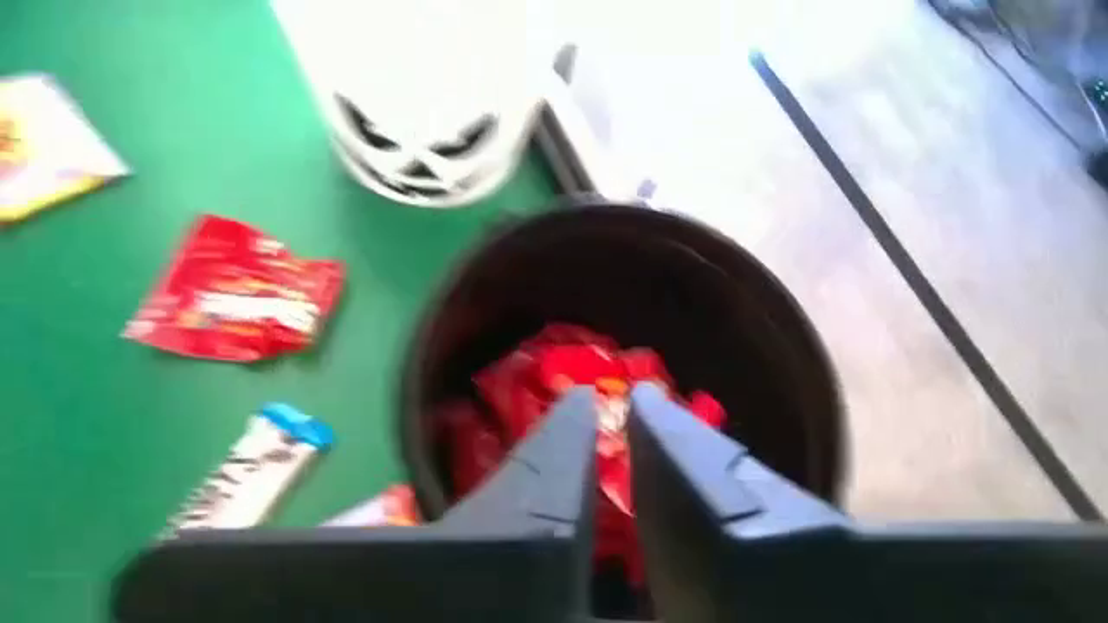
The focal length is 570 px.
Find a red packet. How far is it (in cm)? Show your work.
Pixel: (239, 303)
Opposite edges: (166, 272), (315, 334)
Size in the image = sqrt((315 - 166)**2 + (334 - 272)**2) = 161 px
Physical size ~ 7.7 cm
Depth = focal length * physical size / size in the image = 570 * 7.7 / 161 = 27.3 cm
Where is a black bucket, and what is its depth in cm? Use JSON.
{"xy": [629, 270], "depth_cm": 23.5}
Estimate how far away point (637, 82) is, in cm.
175.0
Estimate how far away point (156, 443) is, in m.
0.245
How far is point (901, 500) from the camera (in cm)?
127.4
